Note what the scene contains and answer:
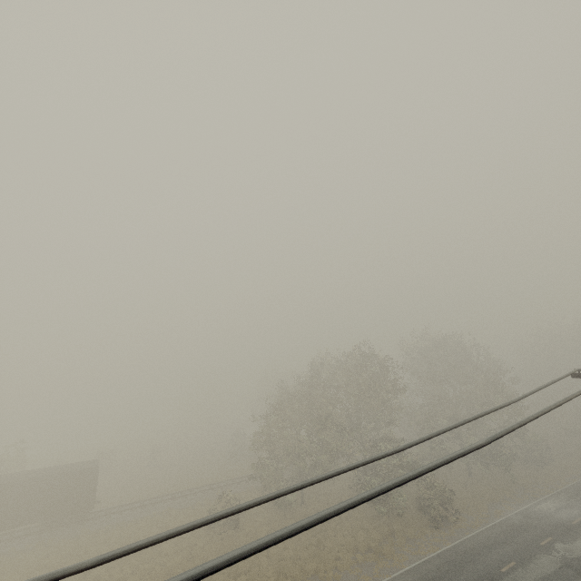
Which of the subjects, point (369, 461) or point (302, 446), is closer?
point (369, 461)

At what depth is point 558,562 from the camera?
18.3m

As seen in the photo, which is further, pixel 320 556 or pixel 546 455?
pixel 546 455

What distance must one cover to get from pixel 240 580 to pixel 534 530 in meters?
21.9

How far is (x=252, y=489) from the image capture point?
3406 centimetres

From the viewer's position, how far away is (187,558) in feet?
70.6

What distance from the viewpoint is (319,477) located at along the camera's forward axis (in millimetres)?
3803

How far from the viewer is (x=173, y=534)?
9.43ft

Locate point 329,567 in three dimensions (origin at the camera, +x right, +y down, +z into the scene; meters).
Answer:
(2.63, 18.44, 19.31)

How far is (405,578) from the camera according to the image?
17812 millimetres

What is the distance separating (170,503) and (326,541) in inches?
709

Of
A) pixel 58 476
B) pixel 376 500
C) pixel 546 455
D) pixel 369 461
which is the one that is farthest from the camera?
pixel 546 455

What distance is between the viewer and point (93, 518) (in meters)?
28.0

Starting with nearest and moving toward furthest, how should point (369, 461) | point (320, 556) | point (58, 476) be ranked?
point (369, 461), point (320, 556), point (58, 476)

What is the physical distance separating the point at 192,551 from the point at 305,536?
29.0 feet

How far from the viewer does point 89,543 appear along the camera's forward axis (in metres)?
24.4

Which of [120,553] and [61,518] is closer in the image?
[120,553]
